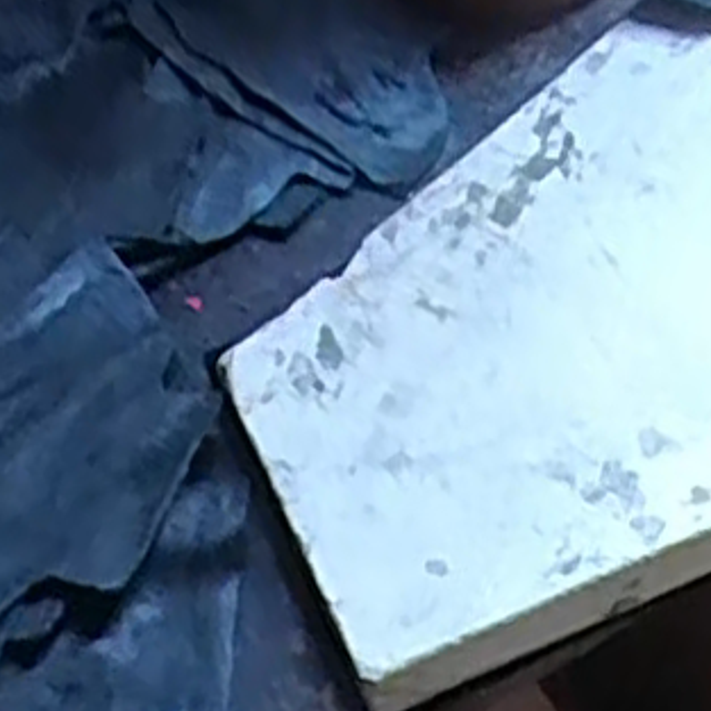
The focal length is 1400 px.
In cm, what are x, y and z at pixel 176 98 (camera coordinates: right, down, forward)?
(-6.9, -10.0, 55.1)

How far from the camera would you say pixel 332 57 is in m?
0.555

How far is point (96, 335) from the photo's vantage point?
0.466 m

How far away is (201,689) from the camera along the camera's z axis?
1.226 ft

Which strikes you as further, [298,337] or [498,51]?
[498,51]

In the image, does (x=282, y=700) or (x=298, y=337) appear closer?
(x=282, y=700)

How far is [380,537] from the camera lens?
377 mm

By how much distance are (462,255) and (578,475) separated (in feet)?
0.331

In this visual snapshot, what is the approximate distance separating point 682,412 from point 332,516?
10.3 cm

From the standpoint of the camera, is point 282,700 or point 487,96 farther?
point 487,96

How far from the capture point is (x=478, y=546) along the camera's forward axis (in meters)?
0.368

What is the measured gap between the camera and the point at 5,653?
0.371 metres

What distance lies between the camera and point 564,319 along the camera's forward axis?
43.0cm

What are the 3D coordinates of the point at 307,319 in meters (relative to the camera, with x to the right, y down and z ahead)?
(-0.015, -0.012, 0.443)

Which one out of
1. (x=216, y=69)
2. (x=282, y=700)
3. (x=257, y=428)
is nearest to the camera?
(x=282, y=700)

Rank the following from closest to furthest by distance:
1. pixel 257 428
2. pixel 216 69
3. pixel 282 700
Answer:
pixel 282 700, pixel 257 428, pixel 216 69

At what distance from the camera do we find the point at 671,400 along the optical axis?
397 mm

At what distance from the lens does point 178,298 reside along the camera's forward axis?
48.9 cm

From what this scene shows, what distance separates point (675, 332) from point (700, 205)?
0.185 ft

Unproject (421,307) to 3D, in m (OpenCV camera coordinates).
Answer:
(0.021, -0.015, 0.439)

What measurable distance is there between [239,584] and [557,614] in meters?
0.090

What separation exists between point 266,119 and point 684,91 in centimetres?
15.8

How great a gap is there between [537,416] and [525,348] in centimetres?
3.0
